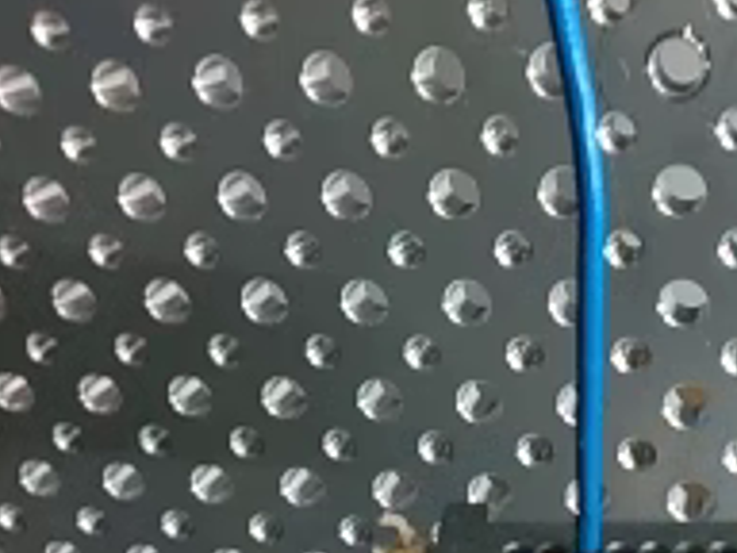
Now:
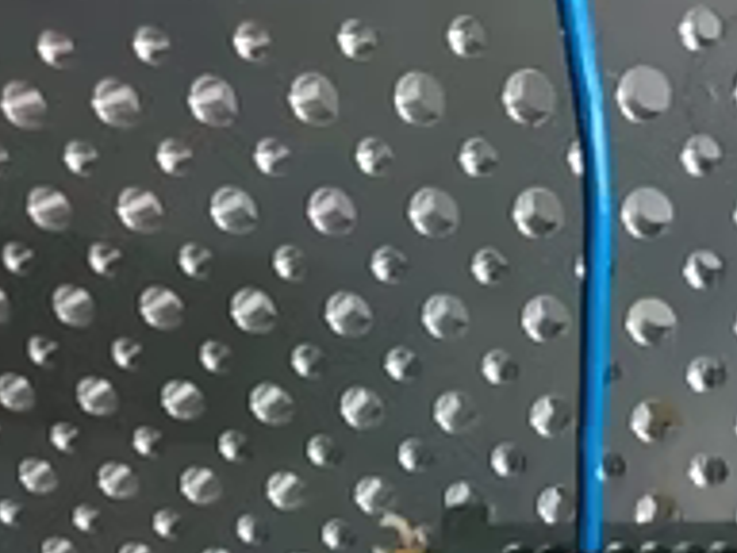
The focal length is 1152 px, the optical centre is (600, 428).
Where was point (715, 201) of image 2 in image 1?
[633, 179]
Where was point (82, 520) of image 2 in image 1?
[6, 519]
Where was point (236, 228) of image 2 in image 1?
[146, 216]
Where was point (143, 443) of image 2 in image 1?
[63, 440]
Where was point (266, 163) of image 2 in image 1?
[174, 148]
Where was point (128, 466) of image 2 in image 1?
[49, 463]
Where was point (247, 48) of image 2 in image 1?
[148, 29]
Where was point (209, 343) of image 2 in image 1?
[125, 335]
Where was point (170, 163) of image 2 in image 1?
[76, 150]
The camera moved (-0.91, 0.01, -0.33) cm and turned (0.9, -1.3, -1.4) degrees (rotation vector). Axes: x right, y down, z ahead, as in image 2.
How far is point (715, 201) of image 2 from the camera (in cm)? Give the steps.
Match in image 1: (633, 179)
Lens distortion: small
With the camera's turn undone = (633, 179) rotated by (-0.9, 1.3, 1.4) degrees = (665, 199)
Shift in x = 665 − 715 = -50 px
Pixels from centre = 665 − 600 = 65 px
Depth = (focal length × move right − pixels from centre × move ahead) ÷ shift = (1152 × (-0.91) − 65 × (-0.33)) ÷ (-50) = (-1048.32 − (-21.45)) ÷ (-50) = -1026.87 ÷ (-50) = 20.5 cm
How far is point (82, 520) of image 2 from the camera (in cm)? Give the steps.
Match in image 1: (6, 519)
Lens distortion: small
With the camera's turn undone = (6, 519) rotated by (-0.9, 1.3, 1.4) degrees = (36, 522)
Shift in x = 36 − 82 = -46 px
Pixels from centre = 36 − 600 = -564 px
Depth = (focal length × move right − pixels from centre × move ahead) ÷ shift = (1152 × (-0.91) − (-564) × (-0.33)) ÷ (-46) = (-1048.32 − 186.12) ÷ (-46) = -1234.44 ÷ (-46) = 26.8 cm
